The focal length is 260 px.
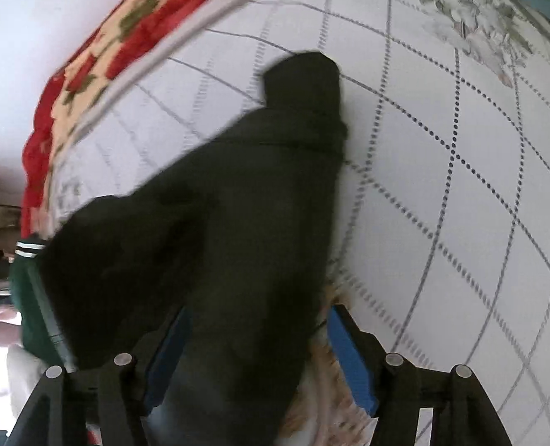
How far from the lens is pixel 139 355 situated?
65 mm

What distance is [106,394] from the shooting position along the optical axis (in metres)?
0.042

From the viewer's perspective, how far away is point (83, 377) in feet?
0.170

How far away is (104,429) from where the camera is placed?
0.101ft

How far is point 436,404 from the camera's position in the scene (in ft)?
0.164
